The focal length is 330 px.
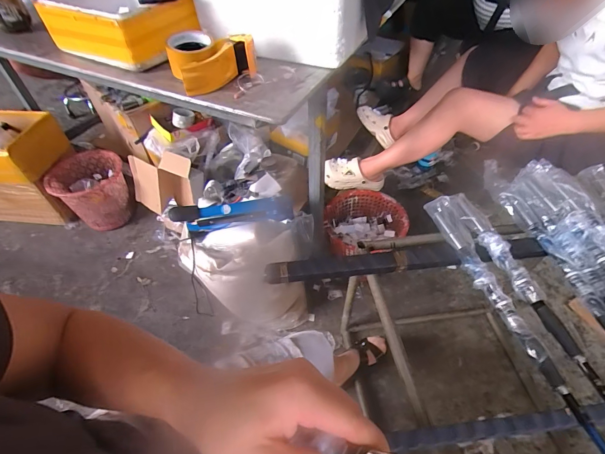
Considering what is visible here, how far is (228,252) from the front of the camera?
0.87m

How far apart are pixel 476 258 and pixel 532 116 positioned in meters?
0.49

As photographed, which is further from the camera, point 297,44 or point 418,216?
point 418,216

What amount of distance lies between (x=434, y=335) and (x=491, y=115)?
2.297 feet

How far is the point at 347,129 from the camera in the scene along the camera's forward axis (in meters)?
1.62

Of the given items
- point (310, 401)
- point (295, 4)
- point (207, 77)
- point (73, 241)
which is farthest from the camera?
point (73, 241)

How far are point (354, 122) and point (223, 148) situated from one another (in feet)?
2.35

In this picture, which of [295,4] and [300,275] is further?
[295,4]

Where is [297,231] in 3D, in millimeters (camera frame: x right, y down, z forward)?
(-14, 13, 916)

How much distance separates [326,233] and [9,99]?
2.23 m

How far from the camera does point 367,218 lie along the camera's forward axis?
1.24 m

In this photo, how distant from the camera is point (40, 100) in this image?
204.4 centimetres

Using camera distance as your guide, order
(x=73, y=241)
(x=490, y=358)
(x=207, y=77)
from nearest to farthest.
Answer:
(x=207, y=77), (x=490, y=358), (x=73, y=241)

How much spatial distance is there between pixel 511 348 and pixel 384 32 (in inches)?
62.44

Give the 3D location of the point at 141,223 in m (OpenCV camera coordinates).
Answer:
(-0.693, -0.017, 1.436)

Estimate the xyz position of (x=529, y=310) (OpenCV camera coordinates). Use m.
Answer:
(0.778, 0.287, 1.140)

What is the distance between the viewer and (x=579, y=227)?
66.5cm

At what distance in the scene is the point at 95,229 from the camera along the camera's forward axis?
141.3 centimetres

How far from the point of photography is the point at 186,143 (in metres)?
1.29

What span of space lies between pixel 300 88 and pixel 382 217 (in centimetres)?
71.0

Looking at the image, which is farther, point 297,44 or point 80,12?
point 297,44

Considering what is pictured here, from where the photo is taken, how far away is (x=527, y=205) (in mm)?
747

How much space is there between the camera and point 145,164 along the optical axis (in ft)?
4.08
